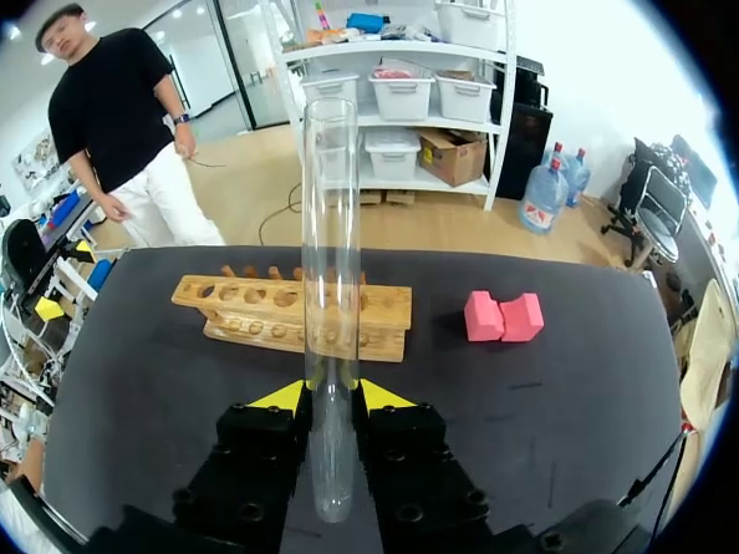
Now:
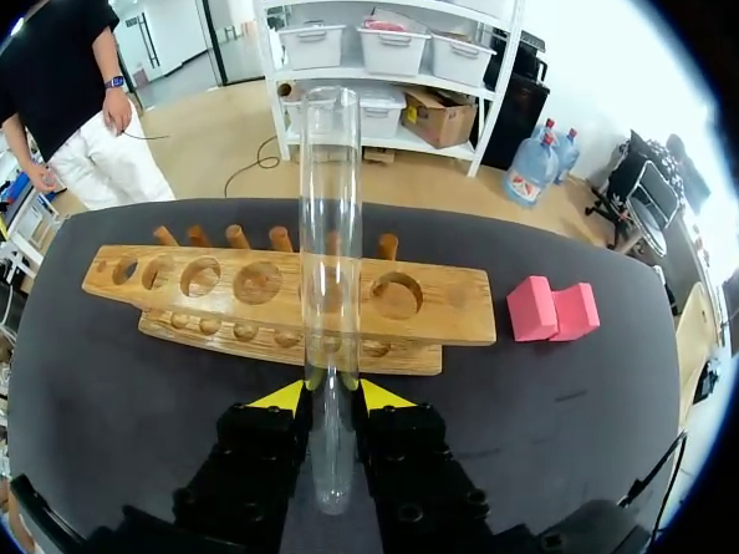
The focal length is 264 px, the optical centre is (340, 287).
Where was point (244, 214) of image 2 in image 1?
[277, 255]
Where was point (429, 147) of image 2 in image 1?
[446, 186]
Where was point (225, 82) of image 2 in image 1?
[254, 126]
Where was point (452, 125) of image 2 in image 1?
[464, 162]
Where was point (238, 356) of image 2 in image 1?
[273, 349]
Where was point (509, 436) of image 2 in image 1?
[462, 411]
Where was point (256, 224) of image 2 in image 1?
[287, 265]
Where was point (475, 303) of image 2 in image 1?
[400, 304]
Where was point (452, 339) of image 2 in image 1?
[382, 322]
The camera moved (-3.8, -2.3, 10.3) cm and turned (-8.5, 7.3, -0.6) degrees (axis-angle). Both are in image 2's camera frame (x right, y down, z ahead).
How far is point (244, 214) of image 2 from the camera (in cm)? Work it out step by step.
Same point in image 1: (277, 255)
Lens distortion: small
Corrected for the turn = (277, 255) rotated by (8.5, -7.3, 0.6) degrees = (238, 211)
Parallax in x = 238 − 244 = -6 px, too small to triangulate
Depth ≈ 23.9 cm
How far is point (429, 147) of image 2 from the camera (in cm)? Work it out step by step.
Same point in image 1: (446, 186)
Lens distortion: too large to triangulate
Depth ≈ 124.5 cm
